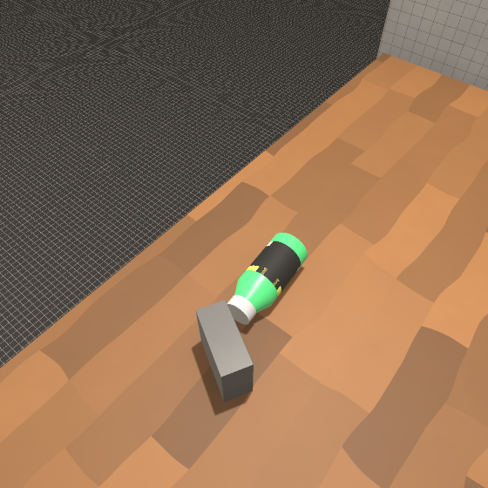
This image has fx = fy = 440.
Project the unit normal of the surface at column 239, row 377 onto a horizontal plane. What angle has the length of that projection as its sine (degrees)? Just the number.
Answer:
90
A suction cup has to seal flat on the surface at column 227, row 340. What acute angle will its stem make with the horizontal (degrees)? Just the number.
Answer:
90
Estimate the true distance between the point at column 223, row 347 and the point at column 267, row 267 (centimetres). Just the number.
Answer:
10.8
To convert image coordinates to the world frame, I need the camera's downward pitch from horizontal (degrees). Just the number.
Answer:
52
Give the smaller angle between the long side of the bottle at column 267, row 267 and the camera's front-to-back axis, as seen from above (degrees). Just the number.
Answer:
35
